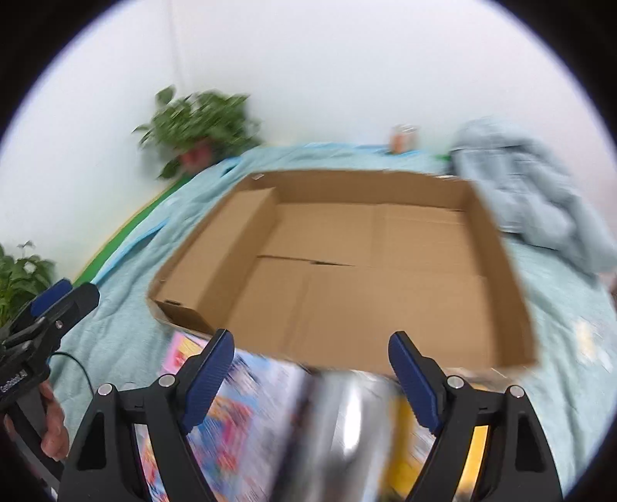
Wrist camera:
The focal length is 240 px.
depth to the shallow cardboard tray @ (498, 247) (cm) ... 23
sensor-to-long cardboard box @ (231, 239) distance (cm) ... 32
camera depth of the spot at (394, 281) (cm) ... 30
depth of the spot at (212, 375) (cm) ... 8
sensor-to-spot at (474, 264) distance (cm) ... 29
camera-to-spot at (189, 172) distance (cm) ... 79
